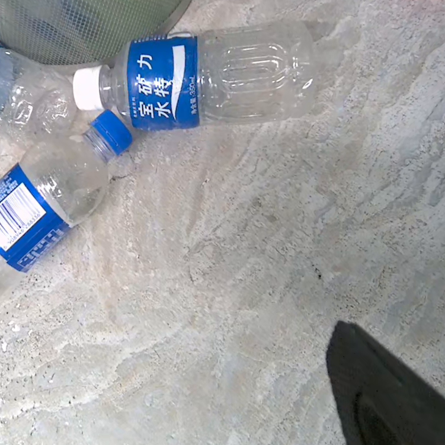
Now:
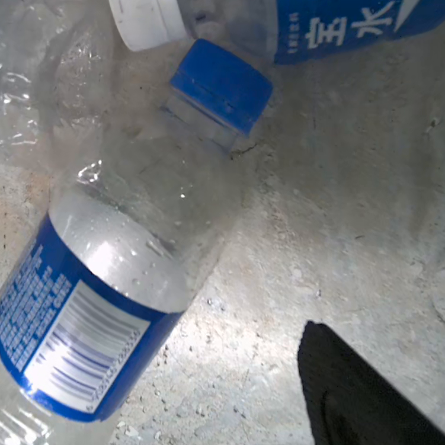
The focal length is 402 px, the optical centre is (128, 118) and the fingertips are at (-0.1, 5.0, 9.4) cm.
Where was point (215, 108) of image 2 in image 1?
[104, 136]
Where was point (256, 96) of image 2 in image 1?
[123, 139]
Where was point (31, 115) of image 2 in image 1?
[28, 123]
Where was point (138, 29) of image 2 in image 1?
[83, 100]
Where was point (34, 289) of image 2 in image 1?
[0, 187]
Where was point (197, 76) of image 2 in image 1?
[101, 122]
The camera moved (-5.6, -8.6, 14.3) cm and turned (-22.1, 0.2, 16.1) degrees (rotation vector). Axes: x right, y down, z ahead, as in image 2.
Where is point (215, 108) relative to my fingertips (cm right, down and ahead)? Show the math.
In image 1: (104, 136)
Lens distortion: small
Corrected for the turn = (104, 136) rotated by (22.1, -0.2, -16.1) degrees = (85, -16)
Shift in x = 85 - 215 = -130 px
Pixels from centre = 85 - 128 = -43 px
Depth = (focal length · move right - pixels from centre · move ahead) / shift = (402 · (-5.6) - (-43) · 14.3) / (-130) = (-2251.2 - (-614.9)) / (-130) = -1636.3 / (-130) = 12.6 cm
Right of the camera = (x - centre x) · depth / focal length = (215 - 128) · 12.6 / 402 = 2.7 cm
Down from the camera = (y - centre y) · depth / focal length = (108 - 118) · 12.6 / 402 = -0.3 cm
Offset = (right, down, depth) - fingertips = (2.7, -0.3, 12.6) - (-0.1, 5.0, 9.4) = (2.8, -5.3, 3.2) cm
Would closing now pinch that exact spot? no
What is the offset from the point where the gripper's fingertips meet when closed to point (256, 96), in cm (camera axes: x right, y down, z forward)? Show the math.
In image 1: (123, 139)
Lens distortion: small
Corrected for the turn = (123, 139) rotated by (22.1, -0.2, -16.1) degrees = (105, -18)
Shift in x = 105 - 256 = -151 px
Pixels from centre = 105 - 128 = -23 px
Depth = (focal length · move right - pixels from centre · move ahead) / shift = (402 · (-5.6) - (-23) · 14.3) / (-151) = (-2251.2 - (-328.9)) / (-151) = -1922.3 / (-151) = 12.7 cm
Right of the camera = (x - centre x) · depth / focal length = (256 - 128) · 12.7 / 402 = 4.0 cm
Down from the camera = (y - centre y) · depth / focal length = (96 - 118) · 12.7 / 402 = -0.7 cm
Offset = (right, down, depth) - fingertips = (4.0, -0.7, 12.7) - (-0.1, 5.0, 9.4) = (4.1, -5.7, 3.3) cm
Would closing now pinch that exact spot? no
